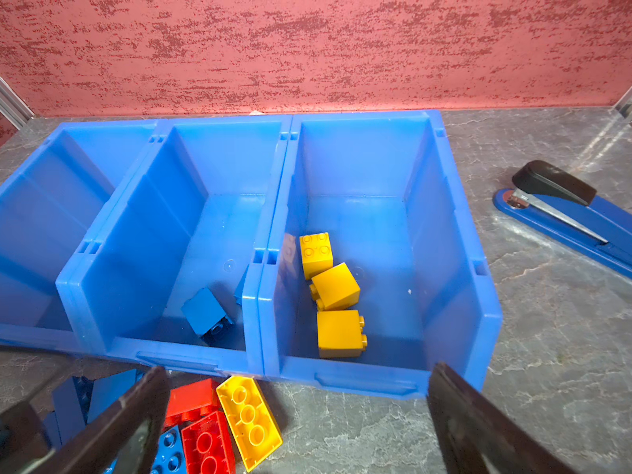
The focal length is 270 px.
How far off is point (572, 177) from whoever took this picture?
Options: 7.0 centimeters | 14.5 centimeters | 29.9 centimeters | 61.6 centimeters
29.9 centimeters
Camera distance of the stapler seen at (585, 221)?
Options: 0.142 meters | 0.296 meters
0.296 meters
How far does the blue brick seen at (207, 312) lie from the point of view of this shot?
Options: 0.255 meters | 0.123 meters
0.255 meters
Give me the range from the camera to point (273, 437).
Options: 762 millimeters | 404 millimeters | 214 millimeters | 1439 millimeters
214 millimeters
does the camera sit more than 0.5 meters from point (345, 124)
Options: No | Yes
No
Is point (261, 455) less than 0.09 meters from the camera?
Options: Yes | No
No
